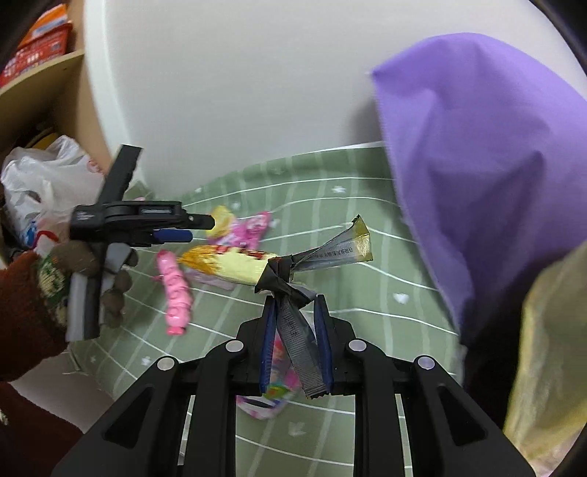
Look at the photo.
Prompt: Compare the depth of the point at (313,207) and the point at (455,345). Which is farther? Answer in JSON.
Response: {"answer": "point at (313,207)"}

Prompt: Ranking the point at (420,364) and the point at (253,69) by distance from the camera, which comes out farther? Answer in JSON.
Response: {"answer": "point at (253,69)"}

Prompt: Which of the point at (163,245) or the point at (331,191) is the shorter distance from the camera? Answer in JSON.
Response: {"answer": "point at (331,191)"}

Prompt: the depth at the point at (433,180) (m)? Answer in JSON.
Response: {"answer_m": 0.207}

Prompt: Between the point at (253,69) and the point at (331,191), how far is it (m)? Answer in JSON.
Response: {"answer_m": 0.214}

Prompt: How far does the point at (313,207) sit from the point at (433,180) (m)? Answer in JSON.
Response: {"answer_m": 0.152}

